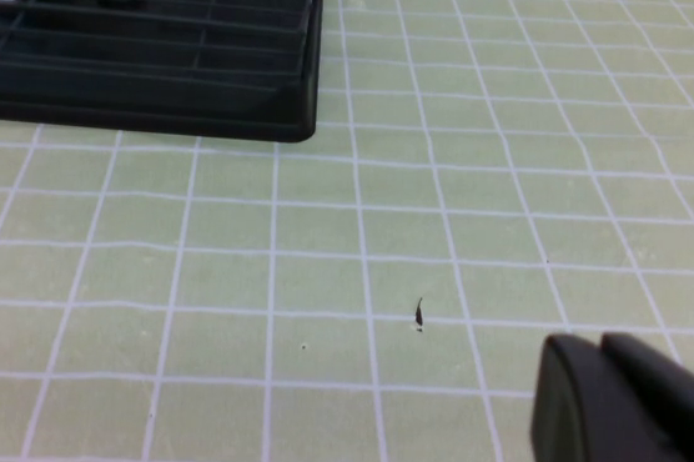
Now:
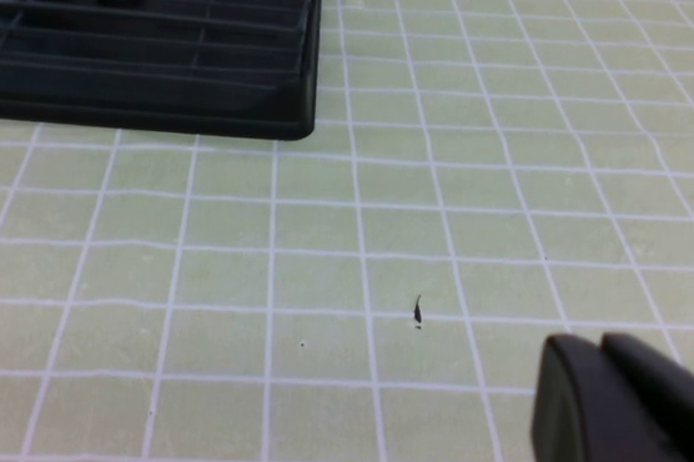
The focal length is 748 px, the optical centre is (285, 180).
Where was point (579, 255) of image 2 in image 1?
[581, 258]
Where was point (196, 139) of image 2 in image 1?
[197, 140]
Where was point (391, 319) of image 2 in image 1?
[392, 321]
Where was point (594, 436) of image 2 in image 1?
on the gripper
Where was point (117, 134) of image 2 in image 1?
[118, 135]
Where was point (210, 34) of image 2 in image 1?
[211, 35]
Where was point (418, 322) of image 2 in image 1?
[419, 325]
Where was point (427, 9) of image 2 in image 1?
[428, 11]
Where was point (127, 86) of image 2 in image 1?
[128, 88]
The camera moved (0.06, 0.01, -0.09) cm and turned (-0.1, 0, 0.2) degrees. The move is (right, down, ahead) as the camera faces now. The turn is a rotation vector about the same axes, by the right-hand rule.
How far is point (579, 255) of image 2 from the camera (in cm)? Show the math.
In image 1: (581, 258)
Lens distortion: small
Without the rotation = (581, 258) rotated by (0.1, 0, -0.2) degrees = (581, 256)
Disparity in x = 581 - 579 = 2 px, too small to triangulate
Estimated depth: about 39.1 cm
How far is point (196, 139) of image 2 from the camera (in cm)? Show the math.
In image 1: (197, 140)
Lens distortion: small
Without the rotation = (197, 140) rotated by (0.1, 0, -0.2) degrees = (197, 139)
Disparity in x = 197 - 196 = 1 px, too small to triangulate
Estimated depth: about 42.3 cm
